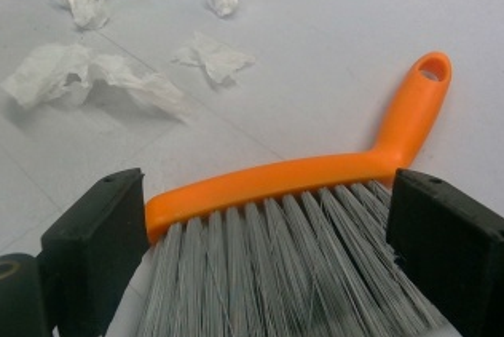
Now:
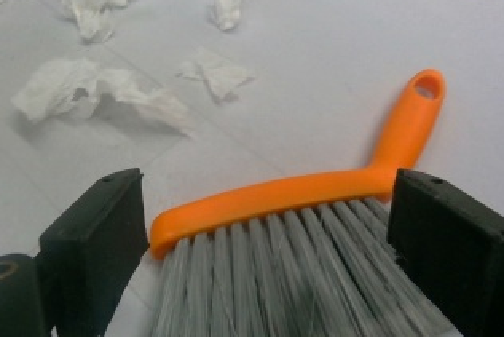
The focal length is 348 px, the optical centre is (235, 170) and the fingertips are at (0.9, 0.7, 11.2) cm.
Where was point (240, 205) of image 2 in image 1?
[235, 189]
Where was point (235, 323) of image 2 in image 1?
[229, 311]
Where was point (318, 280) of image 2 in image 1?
[318, 266]
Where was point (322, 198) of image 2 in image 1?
[323, 182]
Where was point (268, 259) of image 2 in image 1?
[265, 245]
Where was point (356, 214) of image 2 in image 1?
[358, 198]
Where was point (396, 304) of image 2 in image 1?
[401, 291]
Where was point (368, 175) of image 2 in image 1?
[371, 158]
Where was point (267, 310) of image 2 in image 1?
[263, 298]
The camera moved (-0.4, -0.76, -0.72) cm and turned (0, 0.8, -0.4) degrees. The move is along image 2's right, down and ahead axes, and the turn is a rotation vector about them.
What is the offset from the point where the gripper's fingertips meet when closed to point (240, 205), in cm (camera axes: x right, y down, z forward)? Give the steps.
Match in image 1: (235, 189)
Lens distortion: small
Without the rotation = (235, 189) rotated by (0, -0.8, 0.4) degrees = (230, 189)
Parallax in y = 189 - 205 = -16 px
Pixels from centre = 189 - 170 = 19 px
Depth = (focal length × move down - pixels from centre × move ahead) / parallax = (348 × (-0.76) - 19 × (-0.72)) / (-16) = (-264.48 - (-13.68)) / (-16) = -250.8 / (-16) = 15.7 cm
Right of the camera = (x - centre x) × depth / focal length = (240 - 235) × 15.7 / 348 = 0.2 cm
Down from the camera = (y - centre y) × depth / focal length = (205 - 170) × 15.7 / 348 = 1.6 cm
From the fingertips = (right, down, depth) - fingertips = (0.2, 1.6, 15.7) - (0.9, 0.7, 11.2) = (-0.7, 0.9, 4.5) cm
If I closed now, would that point be between the fingertips? no
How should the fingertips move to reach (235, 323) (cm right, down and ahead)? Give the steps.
Match in image 1: (229, 311)
Lens distortion: small
Without the rotation = (229, 311) rotated by (0, -0.8, 0.4) degrees = (223, 311)
Parallax in x = 223 - 235 = -12 px
Pixels from centre = 223 - 235 = -12 px
Depth = (focal length × move right - pixels from centre × move ahead) / parallax = (348 × (-0.4) - (-12) × (-0.72)) / (-12) = (-139.2 - 8.64) / (-12) = -147.84 / (-12) = 12.3 cm
Right of the camera = (x - centre x) × depth / focal length = (235 - 235) × 12.3 / 348 = 0.0 cm
Down from the camera = (y - centre y) × depth / focal length = (323 - 170) × 12.3 / 348 = 5.4 cm
From the fingertips = (right, down, depth) - fingertips = (0.0, 5.4, 12.3) - (0.9, 0.7, 11.2) = (-0.9, 4.7, 1.1) cm
If I closed now, would that point be between the fingertips? no
